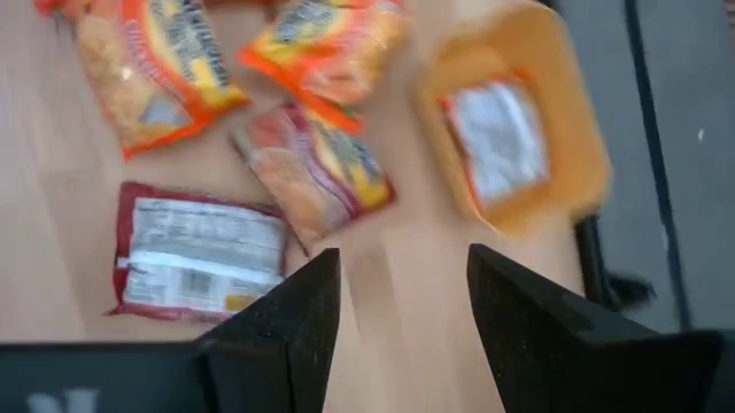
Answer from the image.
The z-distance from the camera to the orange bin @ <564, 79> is 36.6 cm.
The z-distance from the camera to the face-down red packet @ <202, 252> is 31.5 cm.
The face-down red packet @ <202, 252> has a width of 14.1 cm.
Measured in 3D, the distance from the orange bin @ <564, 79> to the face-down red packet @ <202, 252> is 37.9 cm.
